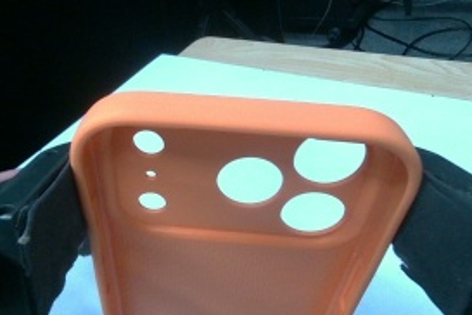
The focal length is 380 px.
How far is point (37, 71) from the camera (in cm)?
103.0
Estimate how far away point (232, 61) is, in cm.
56.4
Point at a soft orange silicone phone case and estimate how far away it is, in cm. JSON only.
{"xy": [218, 279], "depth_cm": 10.2}
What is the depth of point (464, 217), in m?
0.067
